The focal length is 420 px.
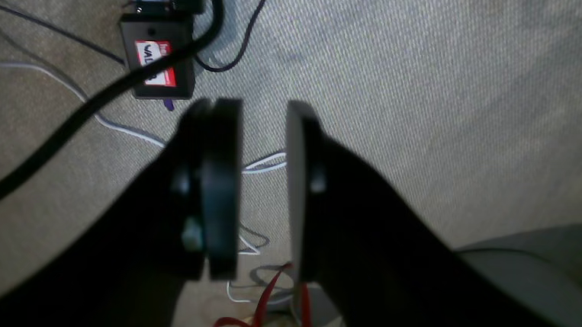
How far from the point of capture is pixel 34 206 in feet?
2.418

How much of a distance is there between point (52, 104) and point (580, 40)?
0.790m

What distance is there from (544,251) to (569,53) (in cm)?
50.2

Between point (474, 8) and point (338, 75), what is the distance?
19.9 centimetres

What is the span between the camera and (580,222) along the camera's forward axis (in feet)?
2.982

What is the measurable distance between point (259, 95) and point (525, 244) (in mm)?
690

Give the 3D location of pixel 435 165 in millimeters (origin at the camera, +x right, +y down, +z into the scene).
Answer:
(255, 4, 770)

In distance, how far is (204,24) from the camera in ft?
1.811

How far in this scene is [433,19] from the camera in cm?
59.0

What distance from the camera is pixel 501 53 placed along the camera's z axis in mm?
635

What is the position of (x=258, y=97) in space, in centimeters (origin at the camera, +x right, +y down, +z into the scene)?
(-5.1, -10.1, 64.5)

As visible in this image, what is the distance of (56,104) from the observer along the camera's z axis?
62.0 centimetres

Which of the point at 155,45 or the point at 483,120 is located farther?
the point at 483,120

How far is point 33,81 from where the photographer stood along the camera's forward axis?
0.593m

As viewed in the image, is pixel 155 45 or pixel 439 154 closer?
pixel 155 45

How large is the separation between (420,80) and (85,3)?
489 mm

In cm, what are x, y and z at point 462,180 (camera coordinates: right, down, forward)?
(31.4, 3.1, 79.9)

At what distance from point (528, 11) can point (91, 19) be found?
0.595 metres

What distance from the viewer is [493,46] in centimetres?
62.6

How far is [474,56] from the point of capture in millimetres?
633
